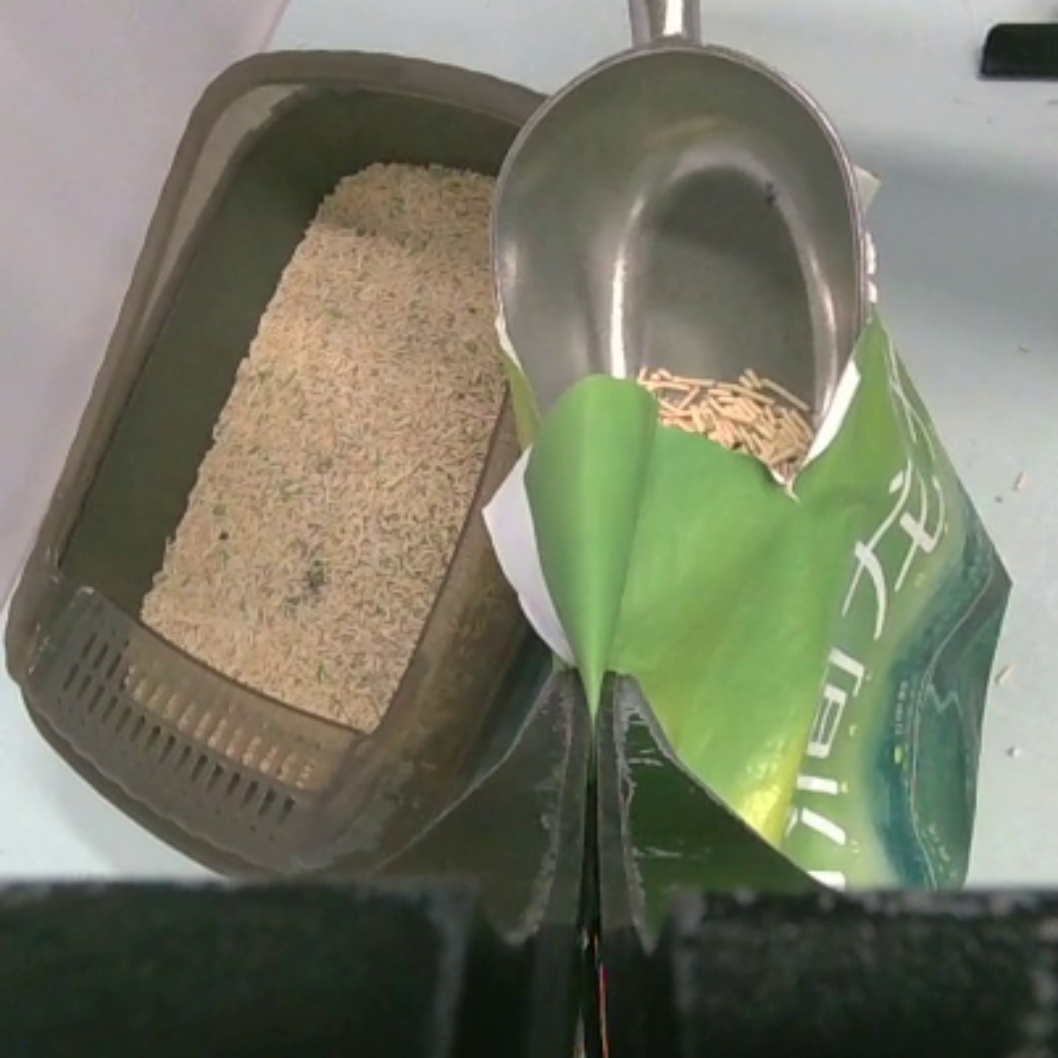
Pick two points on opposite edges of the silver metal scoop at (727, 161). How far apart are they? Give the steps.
Actual size ~ 6.9 cm
Endpoints: (513, 151), (852, 167)
Size in the image = sqrt((852 - 513)**2 + (167 - 151)**2) = 339 px
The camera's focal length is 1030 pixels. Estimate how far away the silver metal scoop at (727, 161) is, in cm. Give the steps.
Depth = focal length * actual size / size in the image = 1030 * 6.9 / 339 = 21.0 cm
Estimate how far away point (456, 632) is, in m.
0.386
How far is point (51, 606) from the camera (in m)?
0.468
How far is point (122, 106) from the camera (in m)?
0.569
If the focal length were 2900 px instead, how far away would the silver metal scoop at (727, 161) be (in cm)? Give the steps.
Depth = focal length * actual size / size in the image = 2900 * 6.9 / 339 = 59.0 cm
